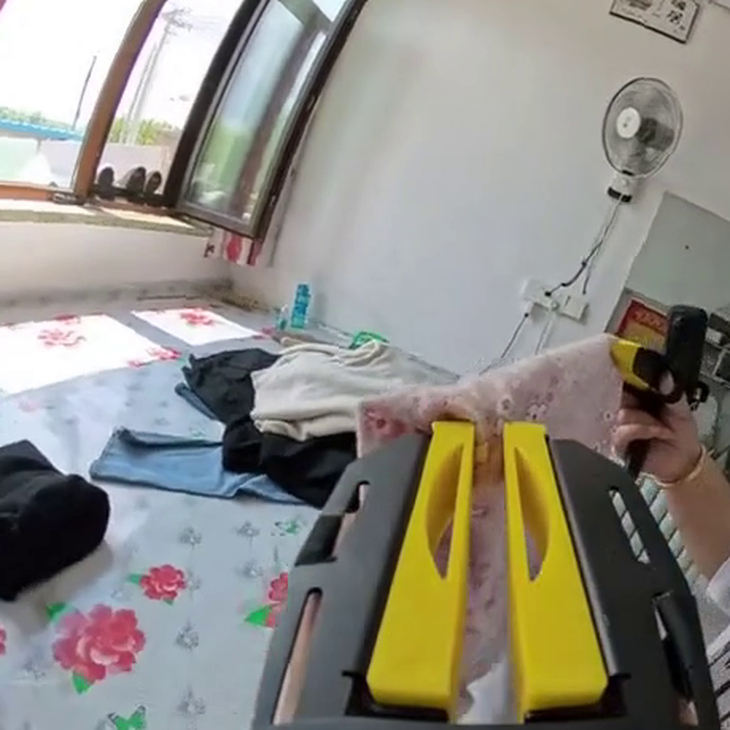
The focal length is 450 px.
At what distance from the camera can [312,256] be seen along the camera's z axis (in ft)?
7.71

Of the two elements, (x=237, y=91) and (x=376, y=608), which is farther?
(x=237, y=91)

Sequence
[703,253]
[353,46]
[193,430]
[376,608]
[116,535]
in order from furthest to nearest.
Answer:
1. [353,46]
2. [703,253]
3. [193,430]
4. [116,535]
5. [376,608]

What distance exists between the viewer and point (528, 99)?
178.7 centimetres

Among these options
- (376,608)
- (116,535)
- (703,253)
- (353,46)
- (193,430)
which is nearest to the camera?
(376,608)

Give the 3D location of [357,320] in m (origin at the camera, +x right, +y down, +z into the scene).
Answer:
(-0.045, -0.229, 2.328)

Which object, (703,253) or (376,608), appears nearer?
(376,608)

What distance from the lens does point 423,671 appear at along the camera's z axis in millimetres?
58

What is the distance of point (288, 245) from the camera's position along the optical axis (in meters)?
2.39

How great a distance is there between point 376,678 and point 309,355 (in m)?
1.18

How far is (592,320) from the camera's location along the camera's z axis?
1.87 meters

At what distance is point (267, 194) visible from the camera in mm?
2086

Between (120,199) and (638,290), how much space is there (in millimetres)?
2407

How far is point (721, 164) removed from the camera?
147.7 cm

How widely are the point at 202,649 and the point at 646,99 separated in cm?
221.5

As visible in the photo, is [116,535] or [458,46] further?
[458,46]

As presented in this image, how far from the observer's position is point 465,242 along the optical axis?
204.1 cm

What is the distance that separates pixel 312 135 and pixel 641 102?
61.82 inches

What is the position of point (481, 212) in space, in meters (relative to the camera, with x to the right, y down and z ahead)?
(0.506, -0.720, 1.982)

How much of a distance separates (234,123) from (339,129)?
0.54 metres

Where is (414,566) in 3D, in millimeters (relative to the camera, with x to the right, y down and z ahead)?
(8, 36, 76)

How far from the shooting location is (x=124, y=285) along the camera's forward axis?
187.7 cm

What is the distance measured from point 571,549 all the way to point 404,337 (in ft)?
7.14
